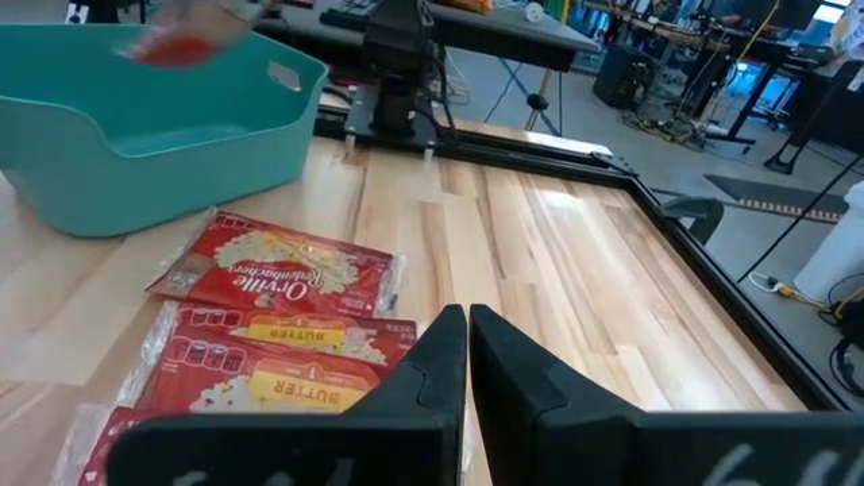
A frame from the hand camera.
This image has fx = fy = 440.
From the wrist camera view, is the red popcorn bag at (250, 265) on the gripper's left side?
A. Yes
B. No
A
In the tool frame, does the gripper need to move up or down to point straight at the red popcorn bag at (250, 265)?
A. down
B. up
A
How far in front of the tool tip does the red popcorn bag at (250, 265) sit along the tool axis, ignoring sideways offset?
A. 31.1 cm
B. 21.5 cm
B
